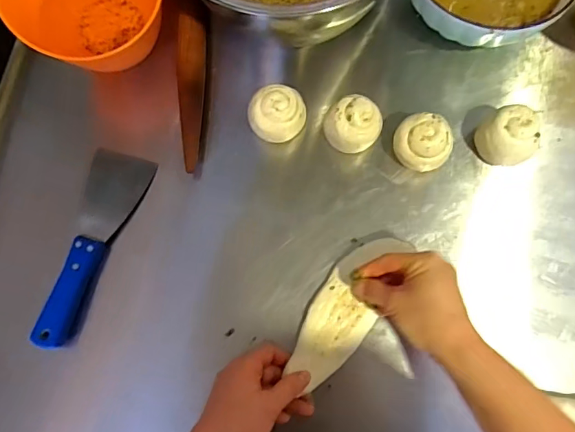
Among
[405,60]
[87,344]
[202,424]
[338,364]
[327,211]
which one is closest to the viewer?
[202,424]

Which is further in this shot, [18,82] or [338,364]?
[18,82]

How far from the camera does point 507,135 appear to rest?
465 millimetres

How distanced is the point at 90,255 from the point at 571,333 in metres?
0.50

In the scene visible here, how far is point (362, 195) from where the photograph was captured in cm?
51.5

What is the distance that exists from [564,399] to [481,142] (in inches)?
10.34

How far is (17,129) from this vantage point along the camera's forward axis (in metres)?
0.68

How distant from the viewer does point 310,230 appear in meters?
0.51

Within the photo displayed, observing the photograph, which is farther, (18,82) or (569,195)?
(18,82)

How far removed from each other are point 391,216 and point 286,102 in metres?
0.17

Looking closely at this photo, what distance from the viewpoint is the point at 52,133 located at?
0.74 meters

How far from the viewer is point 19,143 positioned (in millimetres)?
690

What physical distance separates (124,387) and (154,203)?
341 mm

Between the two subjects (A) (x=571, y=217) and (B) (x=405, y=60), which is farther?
(B) (x=405, y=60)

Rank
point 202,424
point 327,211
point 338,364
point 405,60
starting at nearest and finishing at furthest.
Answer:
point 202,424 < point 338,364 < point 327,211 < point 405,60

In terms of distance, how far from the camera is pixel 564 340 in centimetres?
48.2

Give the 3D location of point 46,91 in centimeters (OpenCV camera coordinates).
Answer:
(-35.7, -18.5, 70.0)

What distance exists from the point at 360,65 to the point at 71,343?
0.51m

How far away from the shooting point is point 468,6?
48.8 centimetres

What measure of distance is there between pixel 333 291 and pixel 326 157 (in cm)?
15.0

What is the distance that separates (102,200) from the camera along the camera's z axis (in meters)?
0.54

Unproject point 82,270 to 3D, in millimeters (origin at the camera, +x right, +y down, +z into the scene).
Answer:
(-214, 57, 492)

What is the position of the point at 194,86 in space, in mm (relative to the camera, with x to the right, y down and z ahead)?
(-104, -145, 529)
